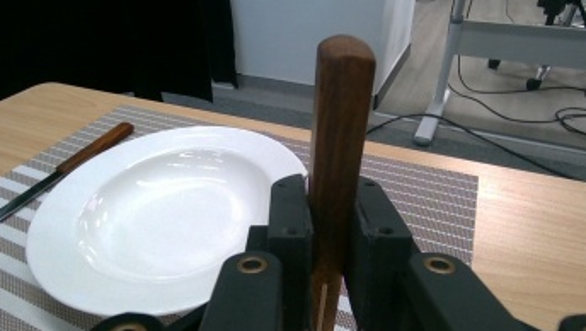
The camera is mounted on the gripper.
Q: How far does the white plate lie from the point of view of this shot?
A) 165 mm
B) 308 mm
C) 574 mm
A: B) 308 mm
